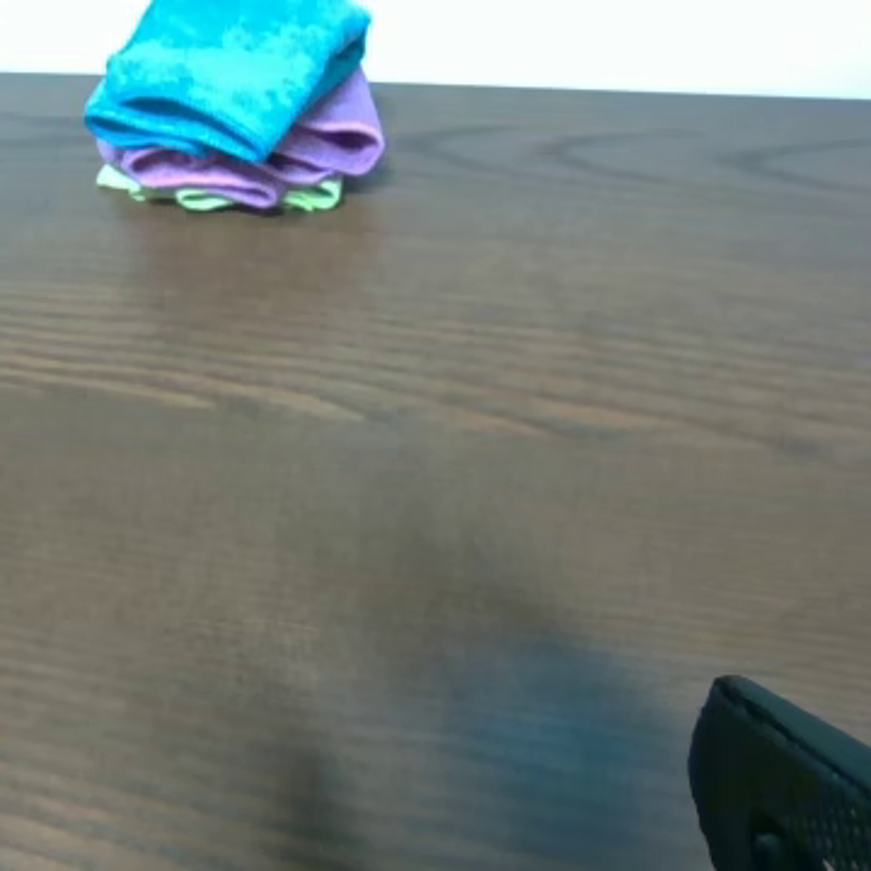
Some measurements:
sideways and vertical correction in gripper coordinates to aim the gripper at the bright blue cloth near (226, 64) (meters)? Left 0.049 m / up 0.068 m.
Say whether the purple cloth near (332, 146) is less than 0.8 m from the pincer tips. Yes.
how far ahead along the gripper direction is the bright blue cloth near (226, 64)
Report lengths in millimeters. 360 mm.
